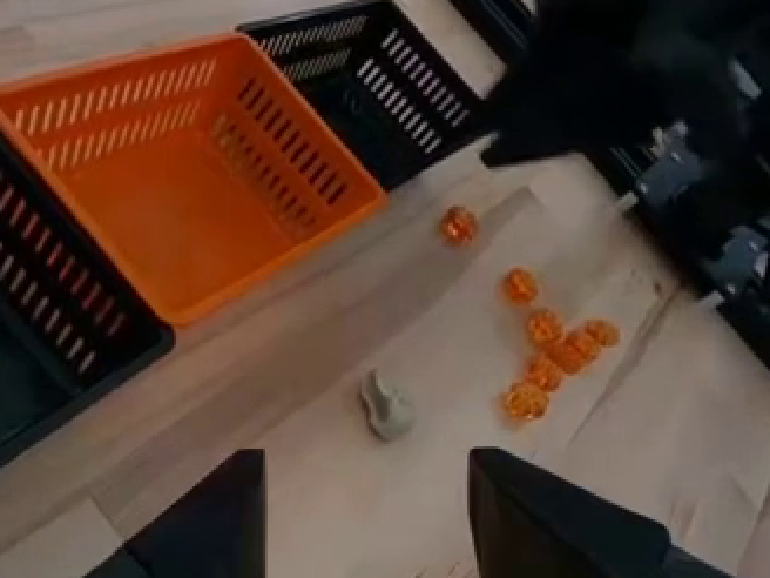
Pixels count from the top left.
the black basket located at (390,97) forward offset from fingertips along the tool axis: 44 centimetres
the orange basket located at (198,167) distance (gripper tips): 31 centimetres
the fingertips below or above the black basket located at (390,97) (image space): below
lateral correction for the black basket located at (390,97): right
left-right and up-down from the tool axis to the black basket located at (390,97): 4 centimetres to the right, 4 centimetres up
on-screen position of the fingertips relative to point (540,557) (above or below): above
